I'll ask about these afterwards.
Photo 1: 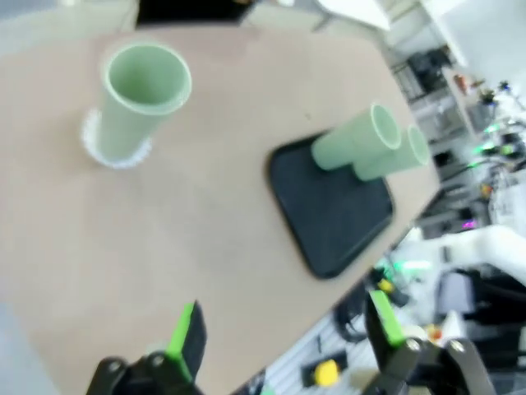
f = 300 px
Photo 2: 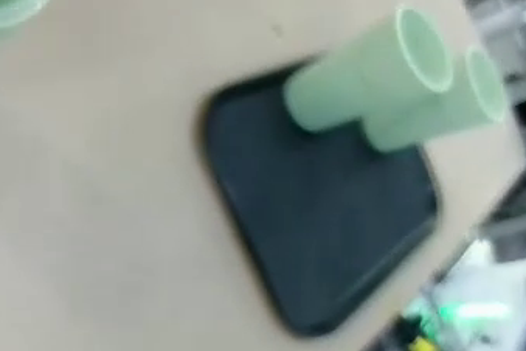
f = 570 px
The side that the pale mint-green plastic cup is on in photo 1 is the right.
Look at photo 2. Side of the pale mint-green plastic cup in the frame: right.
